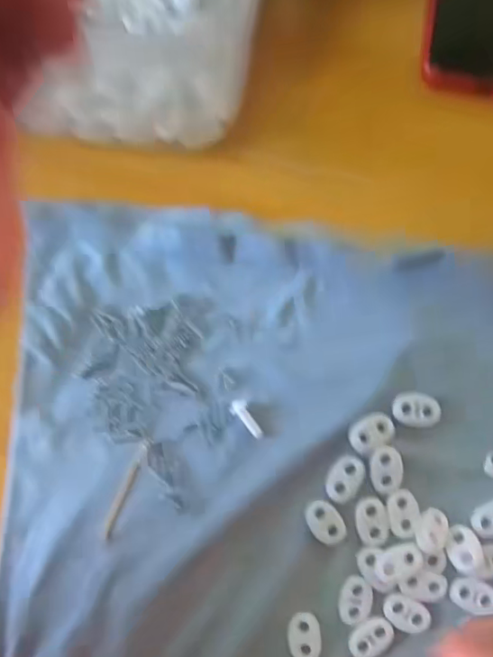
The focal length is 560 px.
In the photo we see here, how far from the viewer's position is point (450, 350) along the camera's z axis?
0.266 m

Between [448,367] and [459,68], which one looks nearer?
[448,367]

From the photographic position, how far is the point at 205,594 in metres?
0.248

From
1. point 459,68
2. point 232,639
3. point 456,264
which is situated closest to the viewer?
point 232,639

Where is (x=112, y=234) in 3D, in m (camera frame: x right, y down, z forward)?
(-0.066, -0.044, 0.296)

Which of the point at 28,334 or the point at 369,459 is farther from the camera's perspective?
the point at 28,334

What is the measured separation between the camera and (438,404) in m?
0.260

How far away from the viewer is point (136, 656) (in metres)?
0.241

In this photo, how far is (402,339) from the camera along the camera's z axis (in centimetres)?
26.9

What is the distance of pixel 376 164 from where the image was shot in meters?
0.305

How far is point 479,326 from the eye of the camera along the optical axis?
0.878 ft

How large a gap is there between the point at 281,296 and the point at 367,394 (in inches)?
2.51

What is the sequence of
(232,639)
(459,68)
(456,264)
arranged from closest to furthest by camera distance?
(232,639) < (456,264) < (459,68)

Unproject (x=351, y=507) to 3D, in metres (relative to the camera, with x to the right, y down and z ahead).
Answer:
(0.049, 0.084, 0.250)

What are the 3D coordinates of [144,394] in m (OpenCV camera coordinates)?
(-0.049, 0.033, 0.274)

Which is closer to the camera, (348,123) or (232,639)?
(232,639)

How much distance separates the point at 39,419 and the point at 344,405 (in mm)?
148

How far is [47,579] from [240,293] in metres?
0.166

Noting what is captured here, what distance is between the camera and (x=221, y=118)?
298mm

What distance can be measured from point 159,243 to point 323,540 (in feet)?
0.538

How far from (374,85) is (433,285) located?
11.2 centimetres

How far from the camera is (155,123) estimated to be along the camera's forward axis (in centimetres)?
29.0

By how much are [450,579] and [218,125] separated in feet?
0.801
